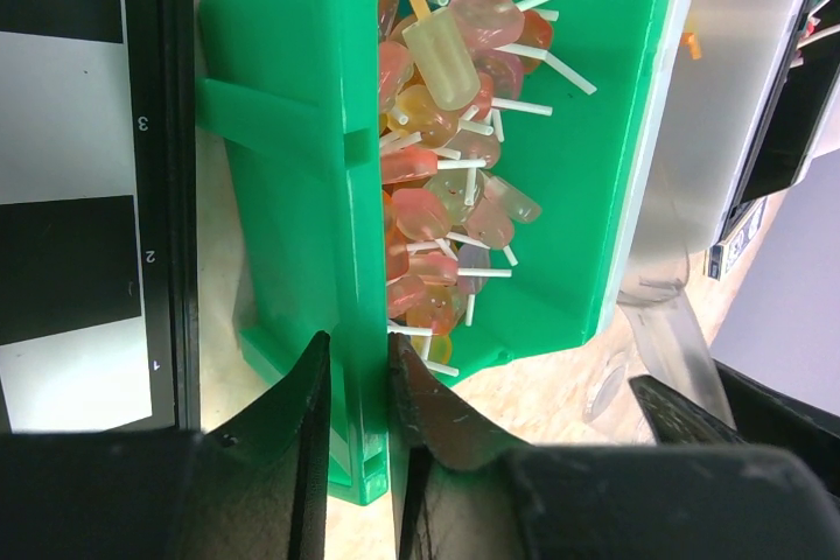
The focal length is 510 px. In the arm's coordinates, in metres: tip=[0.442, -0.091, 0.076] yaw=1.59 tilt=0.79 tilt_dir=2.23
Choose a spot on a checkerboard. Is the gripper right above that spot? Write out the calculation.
Checkerboard: pixel (5, 259)
Spot straight below the gripper: (293, 300)
Offset right in the image ≈ -0.077 m
Offset up in the image ≈ 0.035 m
Image right, in the arm's axes = (cos(yaw), sin(yaw)) = (cos(1.59), sin(1.59)) = (-0.019, 1.000)
Image up, in the arm's axes = (-sin(yaw), cos(yaw)) = (-1.000, -0.019)
Move = offset right × image right + offset up × image up = -0.077 × (-0.019, 1.000) + 0.035 × (-1.000, -0.019) = (-0.034, -0.078) m
New position = tip + move = (0.442, -0.091) + (-0.034, -0.078) = (0.408, -0.169) m
Distance to move = √((-0.034)² + (-0.078)²) = 0.085 m
Lined up (within 0.02 m)? 0.085 ≥ 0.02, so no
